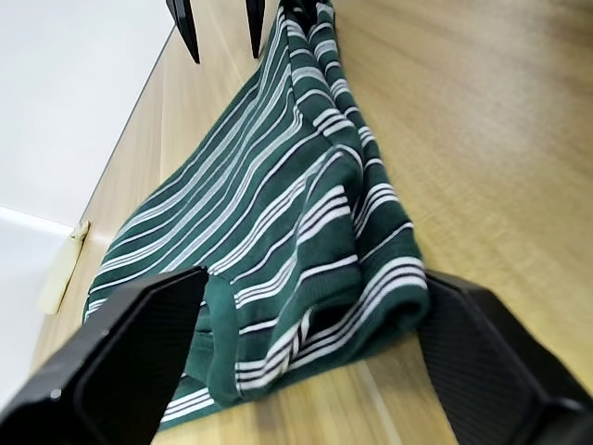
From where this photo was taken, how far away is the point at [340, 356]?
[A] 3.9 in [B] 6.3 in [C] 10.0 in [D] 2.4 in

A

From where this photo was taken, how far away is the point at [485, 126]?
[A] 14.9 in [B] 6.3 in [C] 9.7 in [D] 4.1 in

D

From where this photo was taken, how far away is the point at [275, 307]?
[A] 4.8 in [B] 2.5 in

A

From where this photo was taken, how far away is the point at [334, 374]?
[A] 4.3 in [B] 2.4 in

A

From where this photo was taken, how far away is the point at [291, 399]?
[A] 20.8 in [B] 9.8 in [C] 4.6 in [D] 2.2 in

C

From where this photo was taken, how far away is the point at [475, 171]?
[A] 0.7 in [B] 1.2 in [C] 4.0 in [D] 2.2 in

C

